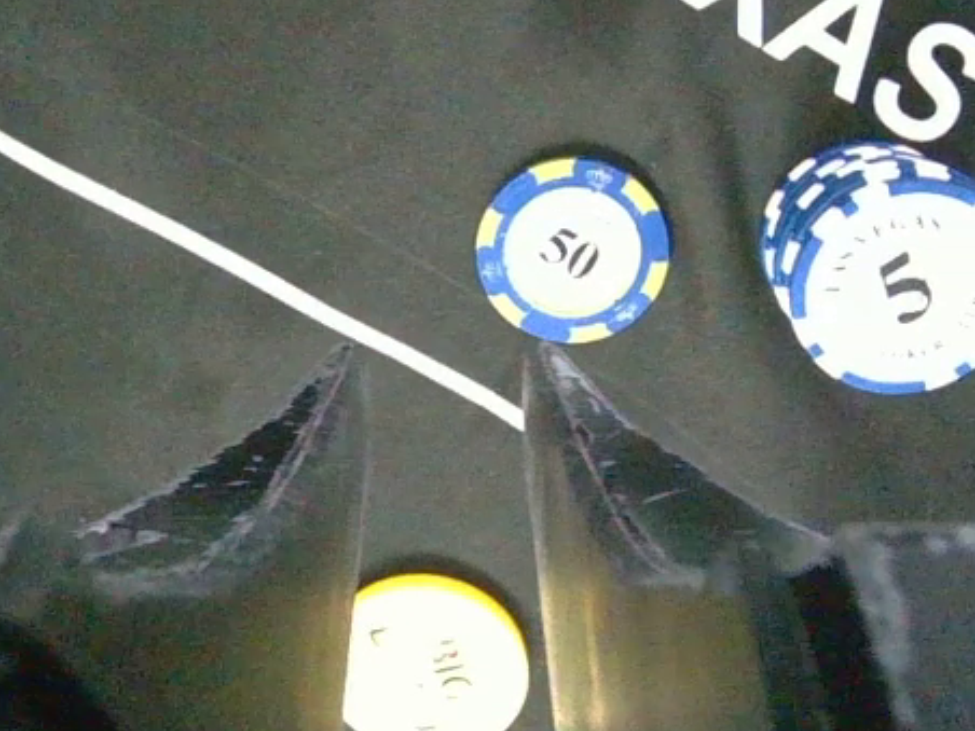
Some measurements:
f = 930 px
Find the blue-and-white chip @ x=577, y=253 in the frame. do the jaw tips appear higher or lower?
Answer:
lower
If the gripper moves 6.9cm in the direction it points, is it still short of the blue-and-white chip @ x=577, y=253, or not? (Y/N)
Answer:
N
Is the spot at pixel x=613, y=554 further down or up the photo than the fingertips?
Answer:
down
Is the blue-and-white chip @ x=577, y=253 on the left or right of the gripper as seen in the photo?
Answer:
right
